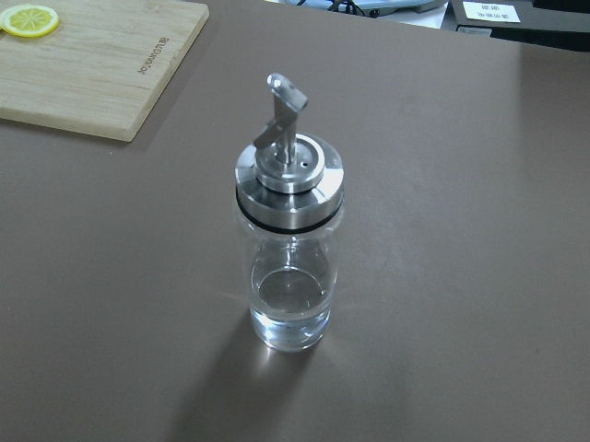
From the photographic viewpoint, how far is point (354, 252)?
364mm

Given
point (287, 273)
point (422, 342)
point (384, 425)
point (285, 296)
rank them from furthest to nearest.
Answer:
point (422, 342), point (384, 425), point (285, 296), point (287, 273)

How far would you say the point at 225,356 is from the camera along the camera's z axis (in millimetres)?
312

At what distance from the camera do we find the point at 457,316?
1.096ft

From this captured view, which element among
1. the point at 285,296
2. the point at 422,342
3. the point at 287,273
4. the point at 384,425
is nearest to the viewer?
the point at 287,273

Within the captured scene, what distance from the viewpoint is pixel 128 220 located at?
14.85 inches

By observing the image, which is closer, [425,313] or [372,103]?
[425,313]

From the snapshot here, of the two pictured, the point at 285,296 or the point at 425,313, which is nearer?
the point at 285,296

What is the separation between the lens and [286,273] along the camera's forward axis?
22.4 centimetres

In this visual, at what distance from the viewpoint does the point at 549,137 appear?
0.449 meters

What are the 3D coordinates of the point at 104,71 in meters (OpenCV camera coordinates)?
(-0.210, -0.163, 0.468)

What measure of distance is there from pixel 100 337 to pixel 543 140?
458 millimetres

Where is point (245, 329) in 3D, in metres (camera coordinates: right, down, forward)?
(-0.038, 0.083, 0.324)

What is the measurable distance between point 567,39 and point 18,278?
0.763 meters

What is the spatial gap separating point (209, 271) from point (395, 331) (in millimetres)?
155

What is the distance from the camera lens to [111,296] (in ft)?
1.101

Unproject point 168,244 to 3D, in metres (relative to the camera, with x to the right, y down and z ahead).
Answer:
(-0.109, 0.021, 0.364)

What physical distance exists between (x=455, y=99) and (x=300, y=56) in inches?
7.49

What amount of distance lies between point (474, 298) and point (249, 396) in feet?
0.628

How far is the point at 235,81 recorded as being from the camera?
48.9 centimetres

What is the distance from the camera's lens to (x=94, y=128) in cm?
42.7

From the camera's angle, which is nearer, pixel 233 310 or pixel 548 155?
pixel 233 310

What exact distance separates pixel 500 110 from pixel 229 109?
0.298 metres
